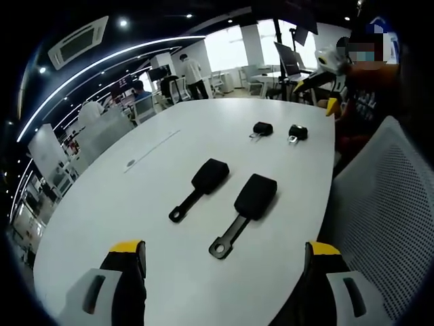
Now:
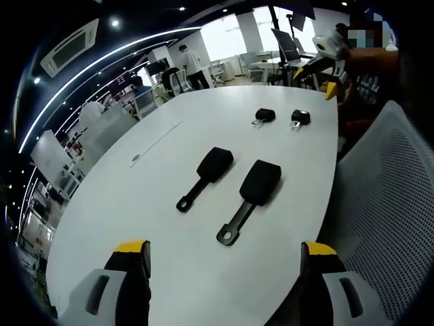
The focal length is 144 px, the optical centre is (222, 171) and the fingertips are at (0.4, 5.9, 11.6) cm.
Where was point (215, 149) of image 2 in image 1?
[211, 161]
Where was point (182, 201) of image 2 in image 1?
[174, 211]
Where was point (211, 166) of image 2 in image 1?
[207, 178]
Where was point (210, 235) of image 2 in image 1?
[202, 248]
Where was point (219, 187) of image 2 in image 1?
[213, 200]
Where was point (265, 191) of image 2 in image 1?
[260, 205]
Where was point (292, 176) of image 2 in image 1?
[288, 191]
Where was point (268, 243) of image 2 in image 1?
[262, 257]
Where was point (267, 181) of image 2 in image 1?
[263, 195]
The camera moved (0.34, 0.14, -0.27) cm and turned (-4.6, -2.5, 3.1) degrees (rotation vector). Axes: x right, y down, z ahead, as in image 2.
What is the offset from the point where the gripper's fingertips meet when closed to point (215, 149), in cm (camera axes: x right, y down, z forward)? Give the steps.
Same point in image 1: (211, 161)
Lens distortion: small
With the camera's turn undone = (211, 161) rotated by (4.6, 2.5, -3.1) degrees = (216, 150)
Parallax in x = 216 − 215 = 1 px, too small to triangulate
Depth by eye ≈ 29.9 cm
Right of the camera = (x − centre x) × depth / focal length = (215 − 222) × 29.9 / 144 = -1.5 cm
Down from the camera = (y − centre y) × depth / focal length = (149 − 171) × 29.9 / 144 = -4.6 cm
From the fingertips = (right, down, depth) − fingertips = (-1.5, -4.6, 29.9) − (0.4, 5.9, 11.6) = (-1.9, -10.5, 18.3) cm
If I closed now, would that point be between the fingertips? no
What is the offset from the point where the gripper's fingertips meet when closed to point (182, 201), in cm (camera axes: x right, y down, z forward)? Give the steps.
Same point in image 1: (174, 211)
Lens distortion: small
With the camera's turn undone = (174, 211) rotated by (4.6, 2.5, -3.1) degrees = (184, 201)
Parallax in x = 184 − 182 = 2 px, too small to triangulate
Depth by eye ≈ 26.2 cm
Right of the camera ≈ -7.8 cm
Down from the camera ≈ 5.6 cm
From the fingertips = (right, down, depth) − fingertips = (-7.8, 5.6, 26.2) − (0.4, 5.9, 11.6) = (-8.2, -0.3, 14.6) cm
If I closed now, would that point be between the fingertips? no
